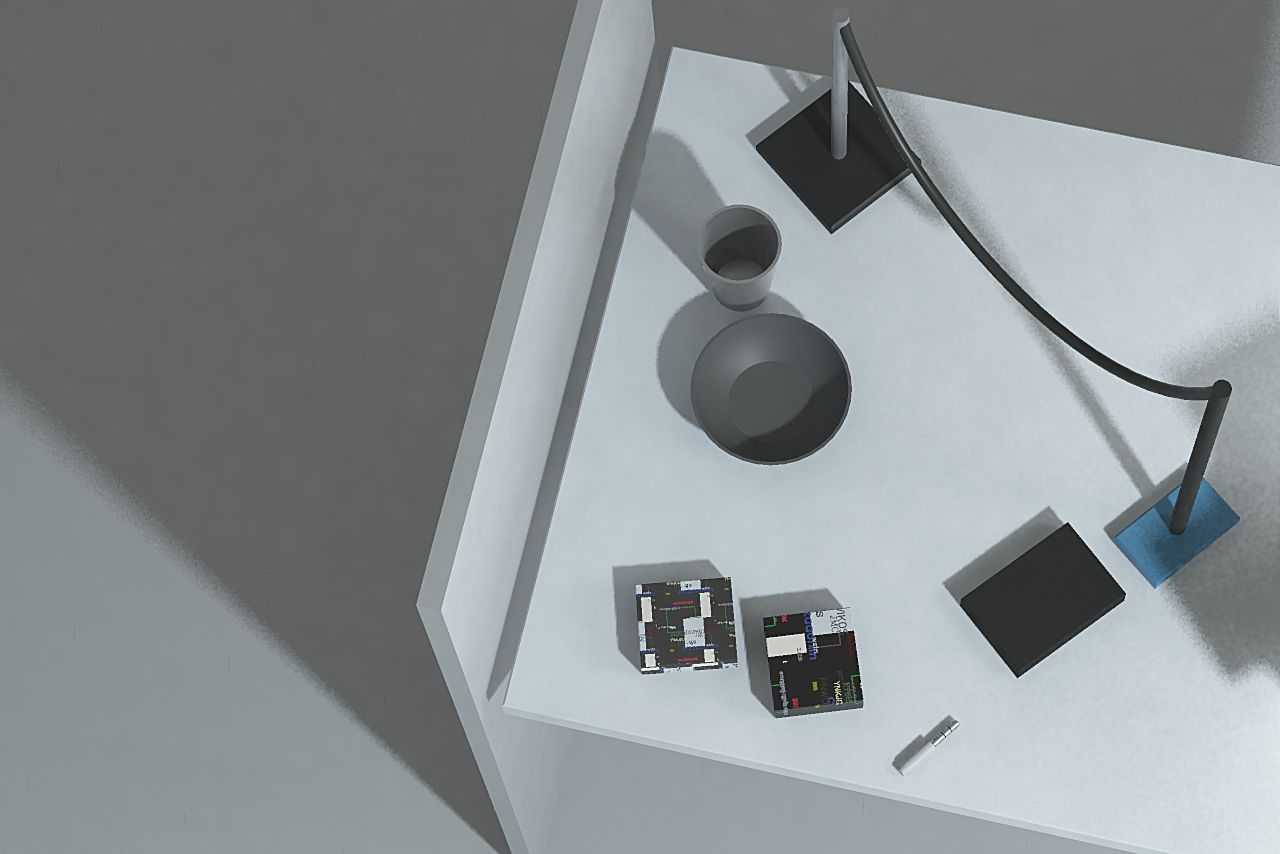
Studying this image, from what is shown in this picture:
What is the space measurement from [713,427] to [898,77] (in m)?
0.998

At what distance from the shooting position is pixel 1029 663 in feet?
9.772

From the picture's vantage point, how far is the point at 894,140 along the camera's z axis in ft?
9.741

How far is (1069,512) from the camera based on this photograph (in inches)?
119.88

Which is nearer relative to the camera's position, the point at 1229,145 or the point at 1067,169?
the point at 1067,169

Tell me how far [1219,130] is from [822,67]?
0.450 metres

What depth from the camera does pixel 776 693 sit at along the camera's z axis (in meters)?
2.975

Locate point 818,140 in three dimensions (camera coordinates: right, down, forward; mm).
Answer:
(161, -258, 3155)

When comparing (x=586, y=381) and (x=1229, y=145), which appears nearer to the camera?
(x=586, y=381)

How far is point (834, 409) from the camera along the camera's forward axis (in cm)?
306.4

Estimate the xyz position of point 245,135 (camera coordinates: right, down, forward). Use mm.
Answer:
(-447, -330, 3963)

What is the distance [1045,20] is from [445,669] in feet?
4.599

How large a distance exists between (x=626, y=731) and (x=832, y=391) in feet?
1.153

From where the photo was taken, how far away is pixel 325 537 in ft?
12.474

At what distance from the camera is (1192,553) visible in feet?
9.883

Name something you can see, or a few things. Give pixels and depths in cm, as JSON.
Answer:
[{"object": "bowl", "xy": [771, 389], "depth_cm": 309.1}]

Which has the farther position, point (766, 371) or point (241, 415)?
point (241, 415)

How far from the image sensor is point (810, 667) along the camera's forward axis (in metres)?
2.981
